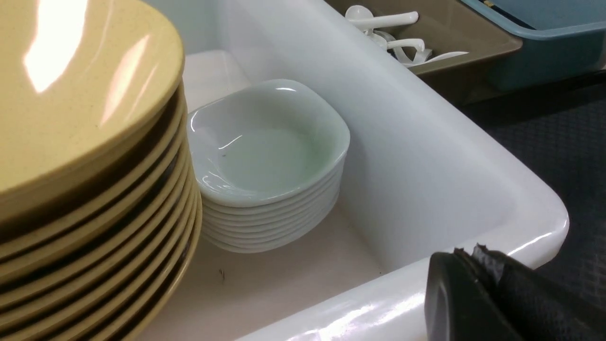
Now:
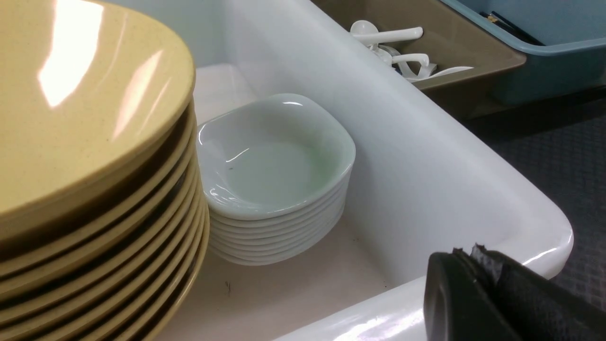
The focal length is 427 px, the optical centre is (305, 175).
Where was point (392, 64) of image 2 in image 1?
[387, 49]
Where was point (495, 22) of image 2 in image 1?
[491, 6]
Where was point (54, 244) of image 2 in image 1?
[40, 231]
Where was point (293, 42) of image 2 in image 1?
[287, 27]
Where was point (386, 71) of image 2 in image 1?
[383, 58]
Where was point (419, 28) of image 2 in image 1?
[415, 13]
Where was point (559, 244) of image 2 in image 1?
[555, 228]
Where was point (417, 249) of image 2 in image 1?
[412, 236]
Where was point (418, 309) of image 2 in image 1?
[413, 295]
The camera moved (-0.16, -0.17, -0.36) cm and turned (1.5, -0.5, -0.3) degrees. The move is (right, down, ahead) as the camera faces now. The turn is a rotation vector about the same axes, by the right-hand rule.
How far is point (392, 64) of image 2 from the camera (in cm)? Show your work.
Match in image 1: (387, 49)
Lens distortion: small
Without the rotation = (387, 49) rotated by (-1.5, 0.5, 0.3) degrees = (391, 61)
Parallax in y = 61 − 64 = -3 px, too small to triangulate
Estimated depth ≈ 54.7 cm
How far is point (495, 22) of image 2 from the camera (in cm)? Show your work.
Match in image 1: (491, 6)
Lens distortion: small
Without the rotation = (491, 6) rotated by (-1.5, 0.5, 0.3) degrees = (494, 19)
Parallax in y = 19 − 22 = -3 px, too small to triangulate
Estimated depth ≈ 70.6 cm
